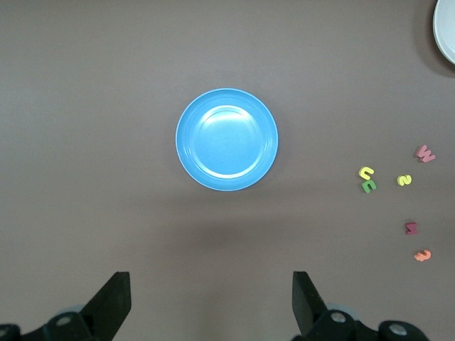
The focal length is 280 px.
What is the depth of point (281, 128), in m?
0.550
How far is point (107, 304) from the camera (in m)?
0.123
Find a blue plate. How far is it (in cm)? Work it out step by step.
Location: (226, 135)
Edge pixels: (175, 139), (277, 139)
Size in the image = 277 - 175 = 102 px
Actual size ≈ 19.6 cm
Depth = focal length · actual size / size in the image = 280 · 19.6 / 102 = 53.8 cm
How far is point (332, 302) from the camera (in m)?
0.605
